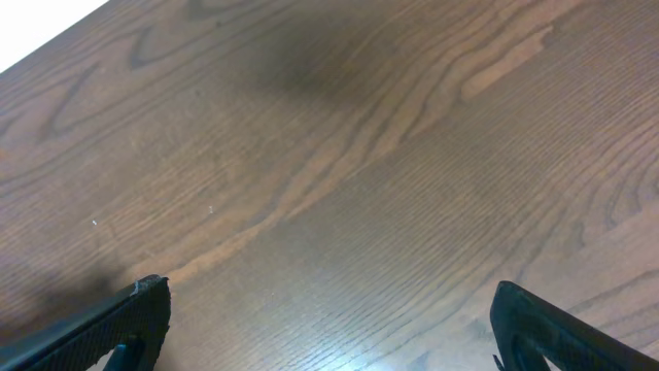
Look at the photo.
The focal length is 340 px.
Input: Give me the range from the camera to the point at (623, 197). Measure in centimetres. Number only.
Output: 31.8
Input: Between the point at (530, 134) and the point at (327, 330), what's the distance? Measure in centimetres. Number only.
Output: 28.3
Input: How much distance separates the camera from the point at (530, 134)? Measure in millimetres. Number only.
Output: 336
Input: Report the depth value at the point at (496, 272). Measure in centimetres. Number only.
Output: 32.1
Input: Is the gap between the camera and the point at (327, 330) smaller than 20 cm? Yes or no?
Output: no
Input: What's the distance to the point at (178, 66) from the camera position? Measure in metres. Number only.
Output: 0.389
